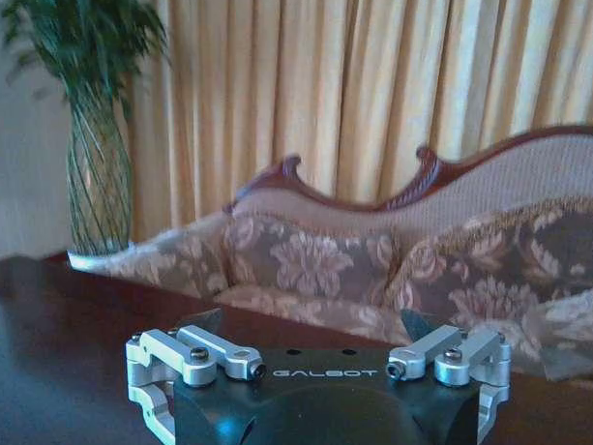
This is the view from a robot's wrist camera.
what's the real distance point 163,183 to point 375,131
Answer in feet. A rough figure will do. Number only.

5

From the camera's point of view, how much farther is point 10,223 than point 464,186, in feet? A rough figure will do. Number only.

3

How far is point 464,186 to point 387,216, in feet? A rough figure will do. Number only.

1

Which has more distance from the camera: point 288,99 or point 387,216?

point 288,99

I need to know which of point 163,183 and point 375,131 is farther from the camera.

point 163,183

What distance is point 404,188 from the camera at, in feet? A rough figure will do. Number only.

5

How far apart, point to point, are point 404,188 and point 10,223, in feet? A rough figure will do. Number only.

8

